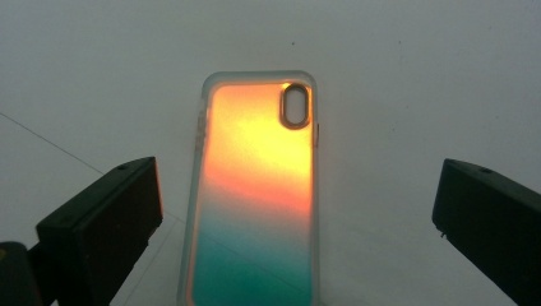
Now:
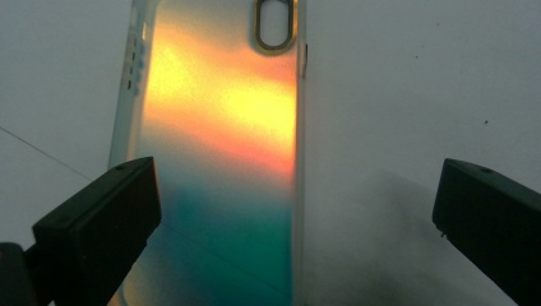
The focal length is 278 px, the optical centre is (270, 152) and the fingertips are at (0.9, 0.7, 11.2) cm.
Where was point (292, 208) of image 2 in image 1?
[310, 235]
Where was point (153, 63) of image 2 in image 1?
[212, 133]
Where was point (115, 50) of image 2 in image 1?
[190, 127]
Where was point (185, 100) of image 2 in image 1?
[236, 160]
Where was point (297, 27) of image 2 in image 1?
[311, 110]
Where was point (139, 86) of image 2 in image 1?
[203, 149]
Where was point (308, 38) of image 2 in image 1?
[319, 120]
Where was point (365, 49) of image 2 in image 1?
[358, 126]
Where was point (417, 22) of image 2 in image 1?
[393, 106]
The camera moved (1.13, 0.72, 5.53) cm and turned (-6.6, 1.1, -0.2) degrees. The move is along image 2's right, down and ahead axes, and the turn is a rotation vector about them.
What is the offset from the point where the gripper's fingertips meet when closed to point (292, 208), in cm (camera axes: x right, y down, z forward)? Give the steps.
Same point in image 1: (310, 235)
Lens distortion: small, but there's too little parallax to triangulate reliably
Depth ≈ 10.9 cm
Right of the camera = (x - centre x) * depth / focal length = (292 - 270) * 10.9 / 278 = 0.9 cm
Down from the camera = (y - centre y) * depth / focal length = (208 - 152) * 10.9 / 278 = 2.2 cm
Offset = (right, down, depth) - fingertips = (0.9, 2.2, 10.9) - (0.9, 0.7, 11.2) = (0.0, 1.5, -0.3) cm
Would closing now pinch that exact spot? maybe
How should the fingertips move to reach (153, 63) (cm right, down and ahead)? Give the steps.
Same point in image 1: (212, 133)
Lens distortion: small
With the camera's turn undone = (212, 133) rotated by (6.6, -1.1, 0.2) degrees = (206, 100)
Shift in x = 206 - 153 = 53 px
Pixels from centre = 206 - 270 = -64 px
Depth = (focal length * move right - pixels from centre * move ahead) / shift = (278 * 1.13 - (-64) * 5.53) / 53 = (314.14 - (-353.92)) / 53 = 668.06 / 53 = 12.6 cm
Right of the camera = (x - centre x) * depth / focal length = (153 - 270) * 12.6 / 278 = -5.3 cm
Down from the camera = (y - centre y) * depth / focal length = (63 - 152) * 12.6 / 278 = -4.0 cm
Offset = (right, down, depth) - fingertips = (-5.3, -4.0, 12.6) - (0.9, 0.7, 11.2) = (-6.2, -4.7, 1.4) cm
Would closing now pinch that exact spot? no
